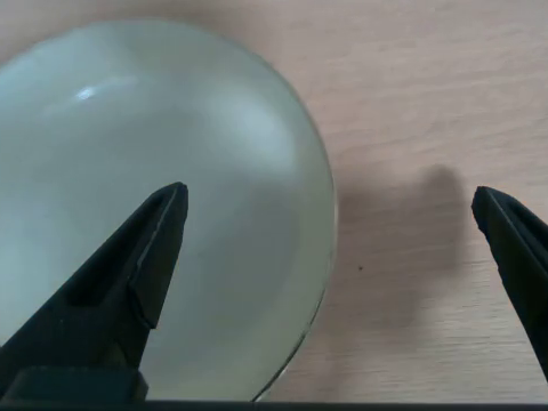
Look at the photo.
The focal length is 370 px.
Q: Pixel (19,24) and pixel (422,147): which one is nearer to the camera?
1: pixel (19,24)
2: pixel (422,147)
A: 2
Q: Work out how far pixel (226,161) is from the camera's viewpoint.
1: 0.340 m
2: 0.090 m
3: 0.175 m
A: 3
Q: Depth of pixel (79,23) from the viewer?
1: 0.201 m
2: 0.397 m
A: 1
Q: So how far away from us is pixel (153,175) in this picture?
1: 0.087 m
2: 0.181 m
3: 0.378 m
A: 2
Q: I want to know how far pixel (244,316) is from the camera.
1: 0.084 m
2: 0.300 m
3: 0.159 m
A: 3
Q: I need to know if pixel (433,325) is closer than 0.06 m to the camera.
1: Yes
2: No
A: 2
